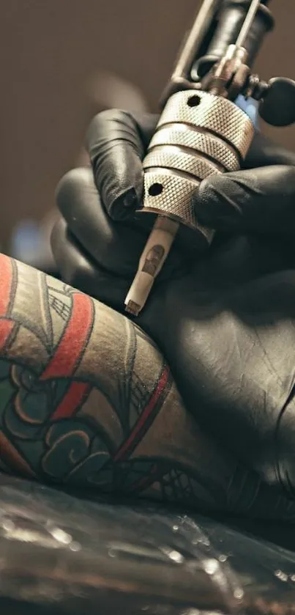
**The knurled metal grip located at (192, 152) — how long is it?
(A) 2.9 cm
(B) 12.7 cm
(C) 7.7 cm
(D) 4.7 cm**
(D)

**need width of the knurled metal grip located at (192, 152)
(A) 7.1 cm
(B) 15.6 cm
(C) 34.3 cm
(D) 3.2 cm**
(D)

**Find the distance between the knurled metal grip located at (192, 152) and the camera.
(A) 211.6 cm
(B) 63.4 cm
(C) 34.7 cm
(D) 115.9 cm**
(C)

